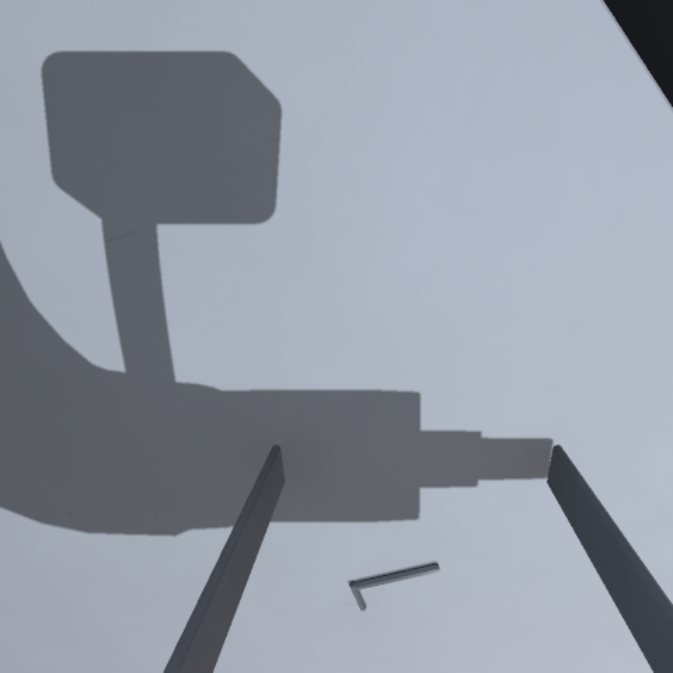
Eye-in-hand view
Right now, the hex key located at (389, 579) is 0.06 m from the gripper tips.
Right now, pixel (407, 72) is 0.14 m from the gripper tips.
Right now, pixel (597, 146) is 0.13 m from the gripper tips.
